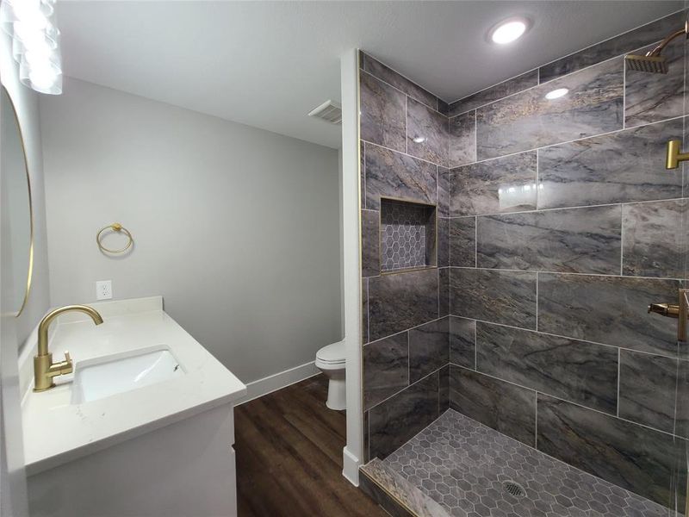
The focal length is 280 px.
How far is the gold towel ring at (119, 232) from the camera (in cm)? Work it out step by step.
Opposite edges: (95, 239), (133, 239)
Physical size ≈ 24.9 cm
Apparent size = 133 - 95 = 38 px
Distance = focal length × physical size / apparent size = 280 × 24.9 / 38 = 183.5 cm
